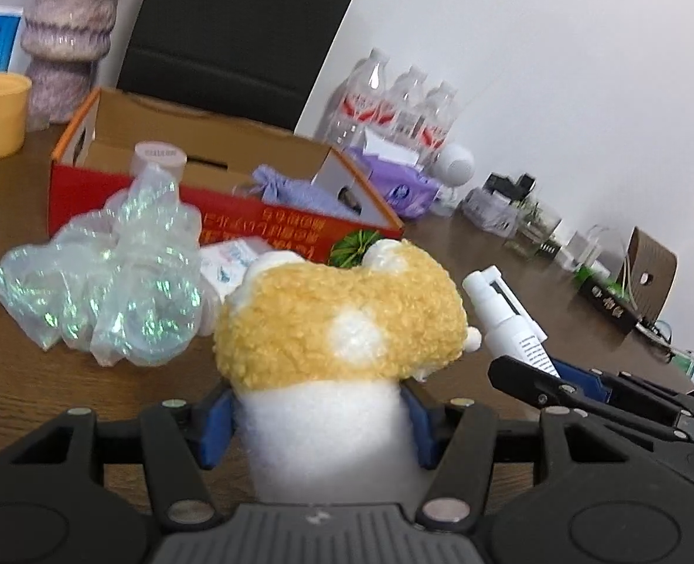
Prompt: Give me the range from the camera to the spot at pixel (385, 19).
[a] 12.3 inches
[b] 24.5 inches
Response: b

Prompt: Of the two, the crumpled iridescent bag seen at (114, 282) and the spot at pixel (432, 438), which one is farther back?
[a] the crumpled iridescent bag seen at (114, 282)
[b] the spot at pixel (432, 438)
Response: a

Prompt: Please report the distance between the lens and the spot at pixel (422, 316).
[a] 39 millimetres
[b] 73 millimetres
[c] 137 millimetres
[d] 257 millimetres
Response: c

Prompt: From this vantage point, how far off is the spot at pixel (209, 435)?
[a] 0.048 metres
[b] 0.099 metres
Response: b

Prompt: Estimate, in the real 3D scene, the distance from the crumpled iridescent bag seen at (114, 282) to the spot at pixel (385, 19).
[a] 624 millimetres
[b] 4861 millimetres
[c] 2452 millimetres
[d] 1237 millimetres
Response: a

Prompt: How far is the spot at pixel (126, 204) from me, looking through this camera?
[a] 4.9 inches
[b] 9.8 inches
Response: b

